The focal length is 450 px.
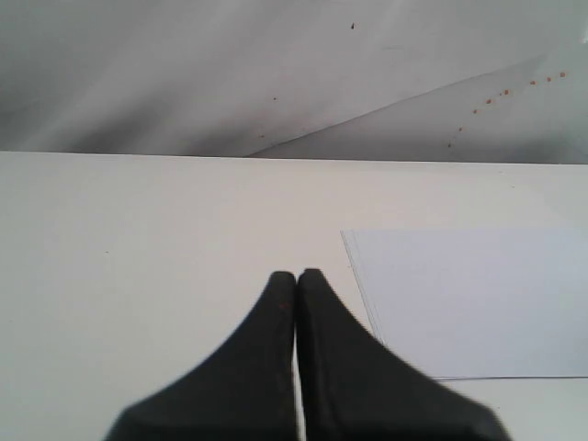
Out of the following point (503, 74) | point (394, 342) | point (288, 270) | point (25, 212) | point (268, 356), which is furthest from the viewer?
point (503, 74)

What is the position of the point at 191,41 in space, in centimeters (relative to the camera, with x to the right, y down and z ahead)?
(-15.6, -24.4, 70.2)

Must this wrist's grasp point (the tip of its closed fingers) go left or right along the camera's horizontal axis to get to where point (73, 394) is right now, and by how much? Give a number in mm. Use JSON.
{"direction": "left", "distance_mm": 161}

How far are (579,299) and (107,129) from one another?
0.726 meters

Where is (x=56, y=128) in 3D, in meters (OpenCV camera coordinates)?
(-0.404, -0.123, 0.782)

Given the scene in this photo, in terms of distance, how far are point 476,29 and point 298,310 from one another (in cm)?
72.9

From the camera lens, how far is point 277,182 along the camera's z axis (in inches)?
25.49

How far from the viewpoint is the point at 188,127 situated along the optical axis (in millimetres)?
788

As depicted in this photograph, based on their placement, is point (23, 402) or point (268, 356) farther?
point (23, 402)

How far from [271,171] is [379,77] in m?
0.246

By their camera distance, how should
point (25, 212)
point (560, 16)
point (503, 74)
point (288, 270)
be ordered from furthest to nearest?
point (503, 74)
point (560, 16)
point (25, 212)
point (288, 270)

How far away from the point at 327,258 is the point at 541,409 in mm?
228

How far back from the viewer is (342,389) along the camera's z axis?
6.3cm

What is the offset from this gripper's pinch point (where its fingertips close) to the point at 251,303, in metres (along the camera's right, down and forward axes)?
(-0.040, 0.065, 0.303)

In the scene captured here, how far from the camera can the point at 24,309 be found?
1.330 feet

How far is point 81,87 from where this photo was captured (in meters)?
0.741

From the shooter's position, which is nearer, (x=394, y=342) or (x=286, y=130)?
(x=394, y=342)

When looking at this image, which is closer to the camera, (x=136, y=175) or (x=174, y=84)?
(x=136, y=175)

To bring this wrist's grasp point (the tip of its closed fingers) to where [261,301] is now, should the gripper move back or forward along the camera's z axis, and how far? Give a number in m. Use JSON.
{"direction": "back", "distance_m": 0.023}

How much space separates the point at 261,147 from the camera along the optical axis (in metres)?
0.815

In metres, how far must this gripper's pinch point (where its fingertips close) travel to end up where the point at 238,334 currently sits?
0.039

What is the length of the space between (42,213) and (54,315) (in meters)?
0.191

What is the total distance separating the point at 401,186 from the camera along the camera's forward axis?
25.53 inches

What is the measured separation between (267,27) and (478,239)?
431mm

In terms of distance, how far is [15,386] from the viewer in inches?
13.25

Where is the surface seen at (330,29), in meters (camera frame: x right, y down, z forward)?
(0.058, -0.262, 0.698)

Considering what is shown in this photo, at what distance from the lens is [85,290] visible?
1.407ft
